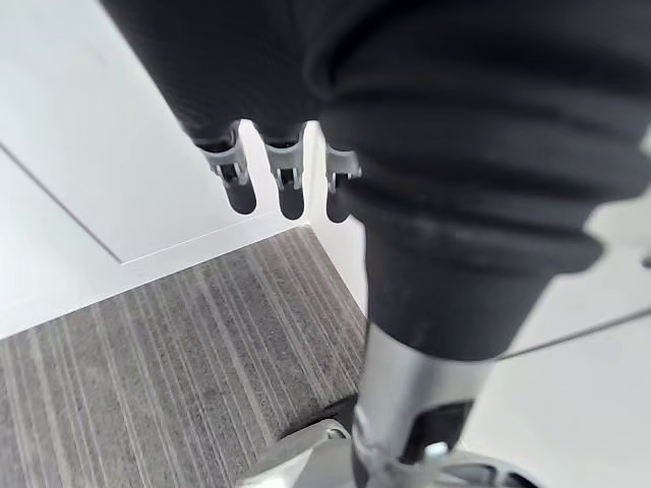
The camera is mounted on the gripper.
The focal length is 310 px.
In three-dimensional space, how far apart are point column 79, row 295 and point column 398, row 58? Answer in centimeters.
roughly 70.5cm

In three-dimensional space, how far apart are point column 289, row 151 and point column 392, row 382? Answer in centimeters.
roughly 10.4cm

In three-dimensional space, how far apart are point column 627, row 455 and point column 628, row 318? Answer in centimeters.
roughly 13.1cm

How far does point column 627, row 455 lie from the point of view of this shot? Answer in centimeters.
The camera is 22.5cm from point column 627, row 455.

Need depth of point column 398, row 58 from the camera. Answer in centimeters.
Around 4.8cm.

